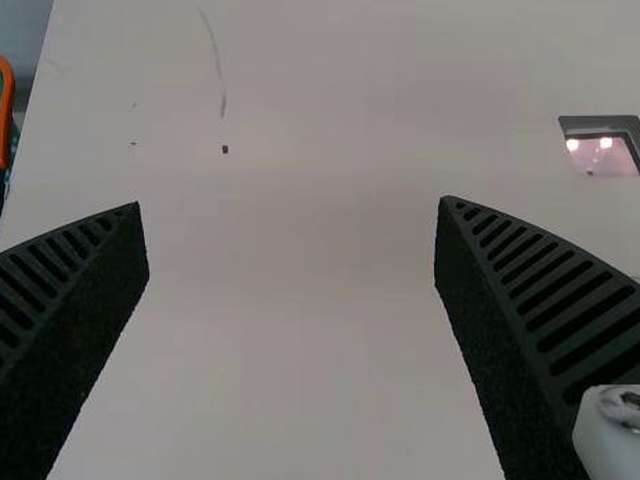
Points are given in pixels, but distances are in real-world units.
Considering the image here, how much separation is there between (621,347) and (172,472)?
23.5cm

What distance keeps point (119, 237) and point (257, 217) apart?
0.646 ft

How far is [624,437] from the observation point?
64 millimetres

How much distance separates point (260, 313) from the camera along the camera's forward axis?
296mm

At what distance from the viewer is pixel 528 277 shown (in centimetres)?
9.8

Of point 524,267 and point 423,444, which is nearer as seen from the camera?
point 524,267

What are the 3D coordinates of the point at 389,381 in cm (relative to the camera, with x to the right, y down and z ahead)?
(3.6, 7.3, 28.7)

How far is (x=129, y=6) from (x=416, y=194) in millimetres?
245

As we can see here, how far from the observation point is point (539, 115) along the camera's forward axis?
0.365 metres

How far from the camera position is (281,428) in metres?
0.274

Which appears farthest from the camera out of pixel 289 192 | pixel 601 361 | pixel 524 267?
pixel 289 192

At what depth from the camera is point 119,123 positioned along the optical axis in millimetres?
337

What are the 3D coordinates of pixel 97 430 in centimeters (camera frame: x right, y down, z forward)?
(-10.8, 9.2, 26.7)

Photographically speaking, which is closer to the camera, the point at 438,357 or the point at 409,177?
the point at 438,357

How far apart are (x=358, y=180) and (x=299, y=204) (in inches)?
1.59

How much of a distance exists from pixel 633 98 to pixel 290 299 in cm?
28.8

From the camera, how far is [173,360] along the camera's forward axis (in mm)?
283

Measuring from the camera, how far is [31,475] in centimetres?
8.9

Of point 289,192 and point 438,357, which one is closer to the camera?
point 438,357

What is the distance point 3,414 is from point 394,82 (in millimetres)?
331

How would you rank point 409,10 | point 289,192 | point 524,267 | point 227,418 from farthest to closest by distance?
point 409,10, point 289,192, point 227,418, point 524,267

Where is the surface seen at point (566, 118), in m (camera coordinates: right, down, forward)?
(0.171, -0.085, 0.366)

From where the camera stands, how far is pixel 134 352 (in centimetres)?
28.4
